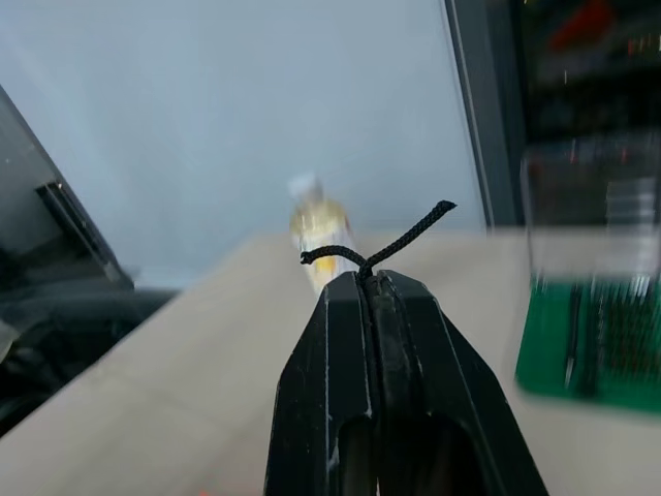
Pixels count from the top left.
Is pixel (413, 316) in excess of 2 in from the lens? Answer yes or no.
yes
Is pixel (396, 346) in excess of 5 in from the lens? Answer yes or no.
no
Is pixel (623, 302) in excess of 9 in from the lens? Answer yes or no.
yes
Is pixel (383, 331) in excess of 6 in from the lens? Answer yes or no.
no
